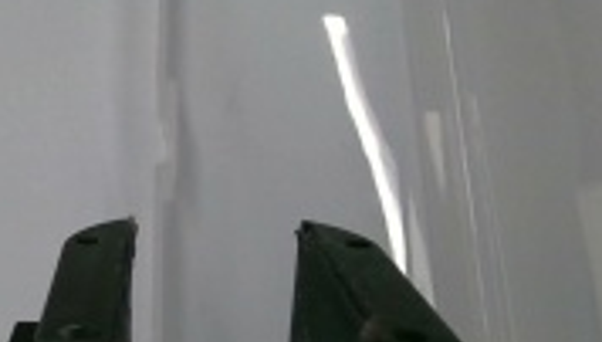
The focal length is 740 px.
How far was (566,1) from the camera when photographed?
0.233 meters

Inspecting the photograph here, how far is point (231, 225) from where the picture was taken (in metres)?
0.182

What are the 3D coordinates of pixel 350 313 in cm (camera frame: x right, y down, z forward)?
(0.5, 1.6, 8.3)

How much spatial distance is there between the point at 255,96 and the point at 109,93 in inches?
1.51

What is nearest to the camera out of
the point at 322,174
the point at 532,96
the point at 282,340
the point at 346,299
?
the point at 346,299

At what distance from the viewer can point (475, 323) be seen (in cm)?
18.6

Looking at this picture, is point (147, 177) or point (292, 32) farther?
point (292, 32)

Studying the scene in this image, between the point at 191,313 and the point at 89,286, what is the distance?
92mm

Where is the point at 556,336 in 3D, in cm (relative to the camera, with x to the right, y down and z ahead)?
(5.9, 4.0, 18.9)

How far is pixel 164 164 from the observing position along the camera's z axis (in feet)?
0.605

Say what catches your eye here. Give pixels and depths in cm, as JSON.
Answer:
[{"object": "tray", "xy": [306, 76], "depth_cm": 20.5}]

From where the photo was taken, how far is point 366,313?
3.20 inches

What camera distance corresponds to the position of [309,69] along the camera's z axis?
20.5 cm

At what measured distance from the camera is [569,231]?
0.662 ft

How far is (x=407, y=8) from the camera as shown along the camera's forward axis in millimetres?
221

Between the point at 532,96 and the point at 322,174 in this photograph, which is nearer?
the point at 322,174

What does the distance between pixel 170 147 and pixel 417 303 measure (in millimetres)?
114

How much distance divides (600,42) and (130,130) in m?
0.134
